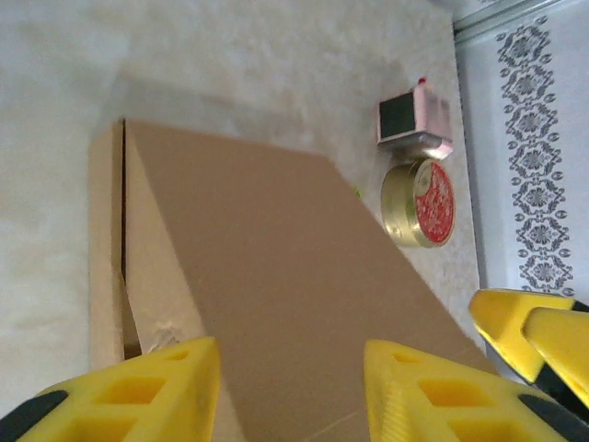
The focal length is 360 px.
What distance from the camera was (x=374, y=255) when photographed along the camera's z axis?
206 millimetres

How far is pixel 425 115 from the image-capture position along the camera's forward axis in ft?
1.179

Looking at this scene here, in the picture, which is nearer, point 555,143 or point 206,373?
point 206,373

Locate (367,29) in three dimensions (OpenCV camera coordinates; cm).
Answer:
(8.8, -21.6, 39.9)

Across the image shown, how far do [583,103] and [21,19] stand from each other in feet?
2.162

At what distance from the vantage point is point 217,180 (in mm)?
180

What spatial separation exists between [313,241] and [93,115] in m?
0.145

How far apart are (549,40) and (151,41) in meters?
0.597

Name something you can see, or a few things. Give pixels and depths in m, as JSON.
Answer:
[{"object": "small pink-and-black box", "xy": [411, 119], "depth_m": 0.361}, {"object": "round gold tin", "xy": [419, 203], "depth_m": 0.373}]

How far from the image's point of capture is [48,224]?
0.616ft

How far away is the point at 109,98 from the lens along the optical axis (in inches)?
8.36

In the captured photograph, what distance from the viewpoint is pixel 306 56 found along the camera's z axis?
0.329 m

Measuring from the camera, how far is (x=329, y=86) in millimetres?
349

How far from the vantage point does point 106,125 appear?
8.26 inches

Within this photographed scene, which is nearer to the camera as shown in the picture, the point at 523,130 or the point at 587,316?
the point at 587,316

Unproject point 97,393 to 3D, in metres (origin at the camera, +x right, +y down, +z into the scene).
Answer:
(-0.034, 0.030, 0.064)

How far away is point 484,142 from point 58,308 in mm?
653
